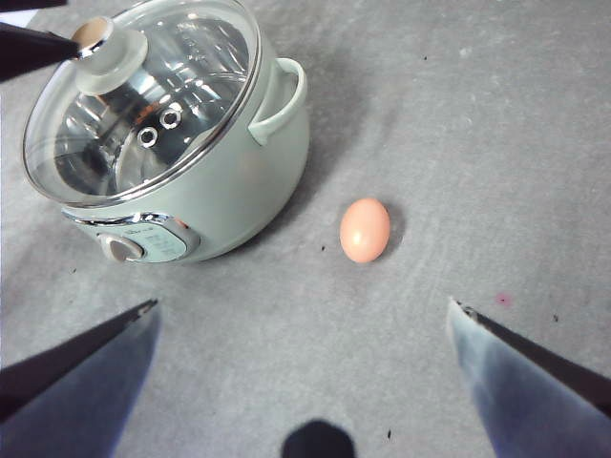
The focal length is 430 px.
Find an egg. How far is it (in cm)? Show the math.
Location: (365, 230)
Edges: (364, 198), (364, 262)
Apparent size = 262 - 198 = 64 px
Real size ≈ 5.5 cm
Distance = focal length × real size / apparent size = 430 × 5.5 / 64 = 37.0 cm
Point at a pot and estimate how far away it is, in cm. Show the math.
Location: (230, 191)
Edges: (79, 225), (262, 34)
Apparent size = √((262 - 79)² + (225 - 34)²) = 265 px
Real size ≈ 21.6 cm
Distance = focal length × real size / apparent size = 430 × 21.6 / 265 = 35.0 cm
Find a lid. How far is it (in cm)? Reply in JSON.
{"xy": [144, 106], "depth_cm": 44.7}
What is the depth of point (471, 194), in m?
0.38
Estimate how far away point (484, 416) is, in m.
0.11
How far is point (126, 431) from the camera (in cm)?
38.5
